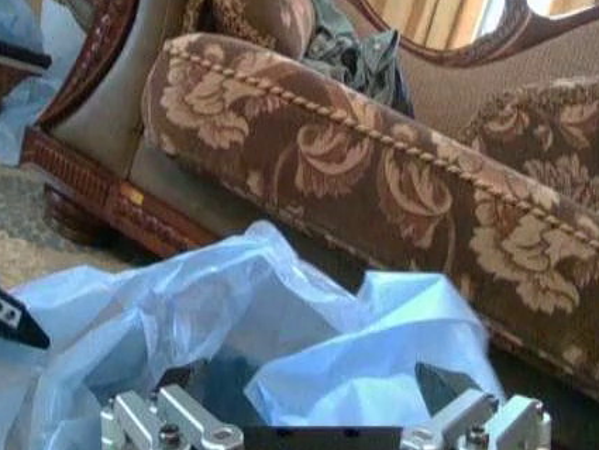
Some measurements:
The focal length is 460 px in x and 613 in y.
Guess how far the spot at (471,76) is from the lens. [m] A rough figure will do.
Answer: around 1.63 m
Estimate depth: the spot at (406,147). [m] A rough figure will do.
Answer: around 0.81 m
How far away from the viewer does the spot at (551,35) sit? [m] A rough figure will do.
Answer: around 1.61 m
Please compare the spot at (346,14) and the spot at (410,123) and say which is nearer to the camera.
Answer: the spot at (410,123)
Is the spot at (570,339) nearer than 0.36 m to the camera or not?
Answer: no
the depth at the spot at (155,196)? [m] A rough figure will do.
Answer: around 0.99 m
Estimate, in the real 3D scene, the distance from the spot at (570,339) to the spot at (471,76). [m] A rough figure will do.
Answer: around 1.04 m
